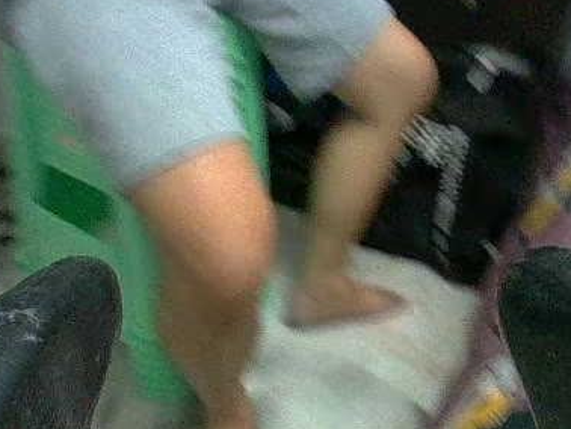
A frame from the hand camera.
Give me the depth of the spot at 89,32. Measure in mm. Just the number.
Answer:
543
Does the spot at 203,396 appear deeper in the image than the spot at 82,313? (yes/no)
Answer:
yes
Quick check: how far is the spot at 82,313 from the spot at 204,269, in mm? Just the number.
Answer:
465
